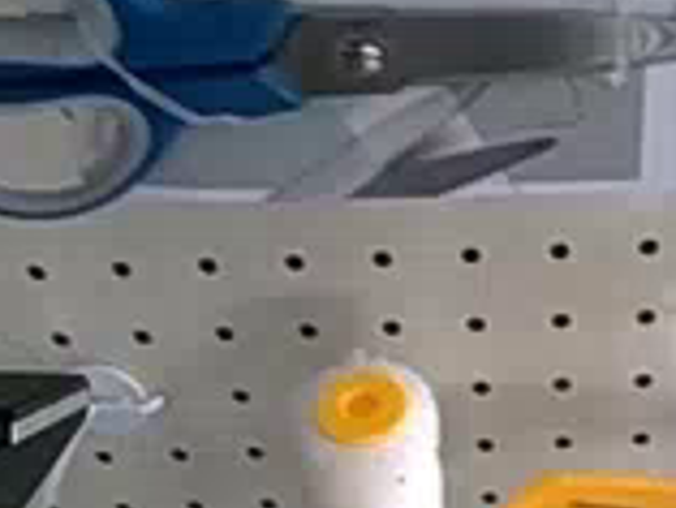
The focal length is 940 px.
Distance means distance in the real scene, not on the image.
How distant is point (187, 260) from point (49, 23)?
0.148 meters

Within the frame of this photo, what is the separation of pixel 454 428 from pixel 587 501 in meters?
0.073

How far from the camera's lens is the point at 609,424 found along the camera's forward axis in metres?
0.341

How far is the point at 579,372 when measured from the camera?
32.8 centimetres

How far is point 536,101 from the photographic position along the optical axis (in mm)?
180

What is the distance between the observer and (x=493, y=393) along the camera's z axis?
339mm

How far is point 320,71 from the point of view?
0.177 meters

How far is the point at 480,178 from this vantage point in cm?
19.2

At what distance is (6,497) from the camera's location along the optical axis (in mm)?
138

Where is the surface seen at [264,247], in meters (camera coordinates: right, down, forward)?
(-0.022, -0.003, 0.314)

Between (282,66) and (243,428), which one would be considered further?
(243,428)

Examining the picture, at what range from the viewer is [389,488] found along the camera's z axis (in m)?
0.262

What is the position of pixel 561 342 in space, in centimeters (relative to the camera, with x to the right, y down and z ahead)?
(7.8, 3.1, 32.2)

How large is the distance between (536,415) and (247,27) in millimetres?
217

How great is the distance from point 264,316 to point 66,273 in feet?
0.219

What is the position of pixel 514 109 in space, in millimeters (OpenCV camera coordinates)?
(35, -29, 182)

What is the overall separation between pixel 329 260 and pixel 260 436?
8.7 cm

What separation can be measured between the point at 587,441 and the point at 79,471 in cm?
19.5

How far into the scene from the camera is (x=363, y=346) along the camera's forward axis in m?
0.334
